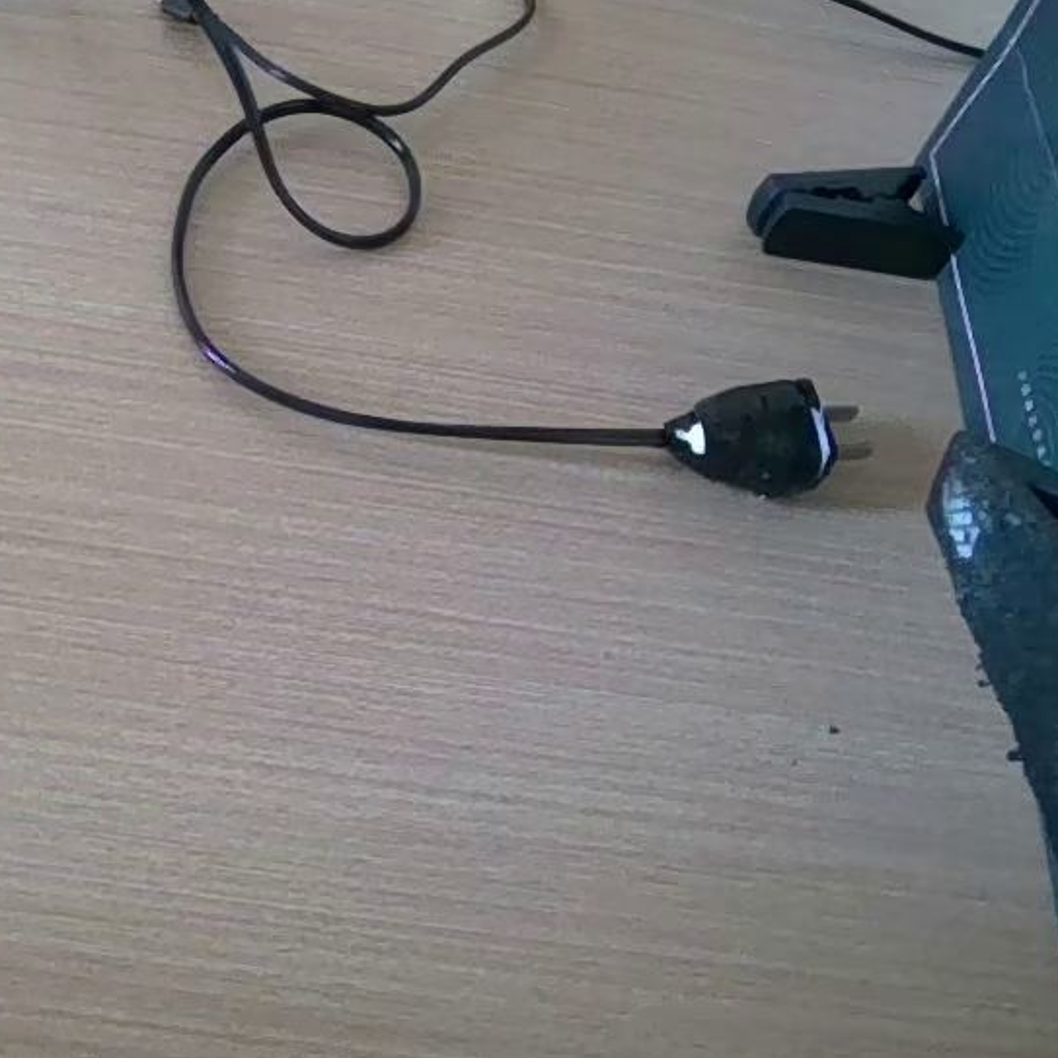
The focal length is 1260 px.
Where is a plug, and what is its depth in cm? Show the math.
Pixel: (753, 441)
Edges: (756, 385), (774, 495)
Size in pixels = √((774 − 756)² + (495 − 385)²) = 111 px
True size ≈ 3.3 cm
Distance from the camera = focal length × true size ÷ size in pixels = 1260 × 3.3 ÷ 111 = 37.5 cm
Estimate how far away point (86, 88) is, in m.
0.425
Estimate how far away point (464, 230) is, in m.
0.413
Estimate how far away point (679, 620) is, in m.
0.344
